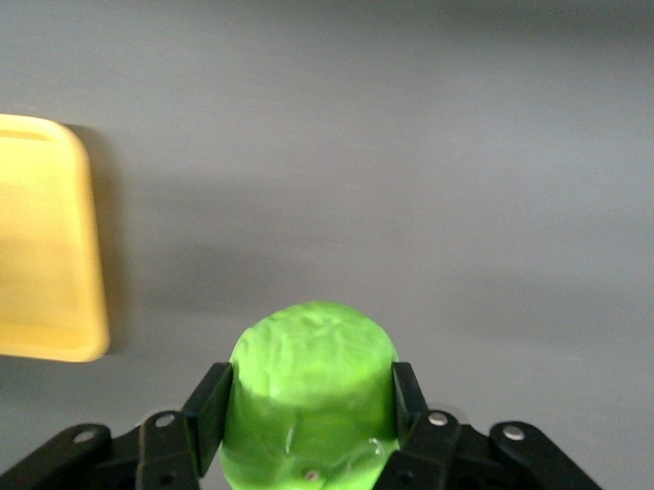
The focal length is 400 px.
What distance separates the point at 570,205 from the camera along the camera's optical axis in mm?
377

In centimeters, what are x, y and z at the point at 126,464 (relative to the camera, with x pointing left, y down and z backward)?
(5.4, 5.8, -10.3)

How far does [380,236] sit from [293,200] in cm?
9.4

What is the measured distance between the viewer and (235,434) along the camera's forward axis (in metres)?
0.135

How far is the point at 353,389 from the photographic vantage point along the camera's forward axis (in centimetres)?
13.0

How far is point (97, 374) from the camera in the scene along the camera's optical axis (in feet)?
1.573

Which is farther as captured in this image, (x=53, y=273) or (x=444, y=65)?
(x=53, y=273)

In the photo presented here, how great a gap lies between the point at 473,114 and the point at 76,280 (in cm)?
44.9

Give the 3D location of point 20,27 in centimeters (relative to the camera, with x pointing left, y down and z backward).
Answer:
(28.5, -20.3, -36.3)

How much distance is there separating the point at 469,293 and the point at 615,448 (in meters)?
0.271

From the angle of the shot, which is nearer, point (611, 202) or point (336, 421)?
point (336, 421)

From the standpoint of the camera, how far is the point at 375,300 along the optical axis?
0.422m

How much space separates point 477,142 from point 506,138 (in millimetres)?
26

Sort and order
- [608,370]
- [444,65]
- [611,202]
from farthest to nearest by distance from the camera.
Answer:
1. [608,370]
2. [611,202]
3. [444,65]

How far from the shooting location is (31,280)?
44.0 centimetres

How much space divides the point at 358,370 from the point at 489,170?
0.299 metres

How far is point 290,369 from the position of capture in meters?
0.135

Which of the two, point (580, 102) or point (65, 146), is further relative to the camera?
point (65, 146)

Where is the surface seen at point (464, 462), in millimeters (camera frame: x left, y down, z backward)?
(-35, 56, -102)

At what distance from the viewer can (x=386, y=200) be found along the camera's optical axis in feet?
1.275

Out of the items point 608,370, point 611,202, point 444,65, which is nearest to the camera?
point 444,65

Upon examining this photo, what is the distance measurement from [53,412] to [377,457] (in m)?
0.546

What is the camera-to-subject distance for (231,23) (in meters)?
0.350
